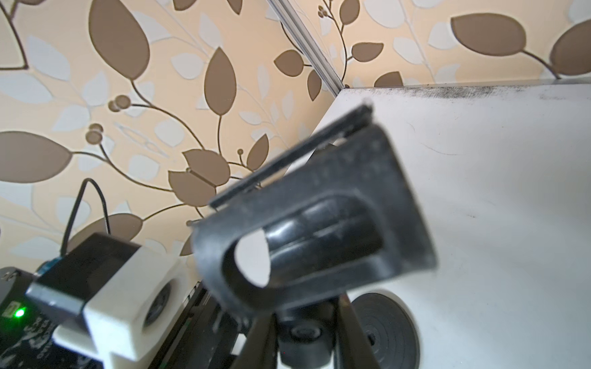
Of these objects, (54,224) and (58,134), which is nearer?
(58,134)

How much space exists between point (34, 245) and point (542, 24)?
3.240 feet

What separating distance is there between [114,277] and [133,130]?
0.550 metres

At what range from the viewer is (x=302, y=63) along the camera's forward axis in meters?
0.671

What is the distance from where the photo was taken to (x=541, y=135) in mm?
304

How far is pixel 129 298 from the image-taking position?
0.091 metres

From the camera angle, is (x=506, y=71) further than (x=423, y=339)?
Yes

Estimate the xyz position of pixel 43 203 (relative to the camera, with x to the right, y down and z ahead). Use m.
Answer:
(-0.537, 0.037, 0.498)

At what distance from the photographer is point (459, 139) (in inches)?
14.92

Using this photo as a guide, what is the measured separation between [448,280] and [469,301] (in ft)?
0.099

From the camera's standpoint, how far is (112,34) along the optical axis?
1.504ft

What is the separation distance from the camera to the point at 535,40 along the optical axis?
12.15 inches

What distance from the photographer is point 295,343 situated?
0.255 ft

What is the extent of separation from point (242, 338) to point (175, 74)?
544mm

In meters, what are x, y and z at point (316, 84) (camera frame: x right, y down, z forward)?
(0.071, -0.303, 0.714)

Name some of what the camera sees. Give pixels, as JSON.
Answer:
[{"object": "clip", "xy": [322, 221]}]

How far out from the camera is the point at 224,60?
0.572 metres

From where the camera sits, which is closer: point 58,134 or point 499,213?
point 499,213
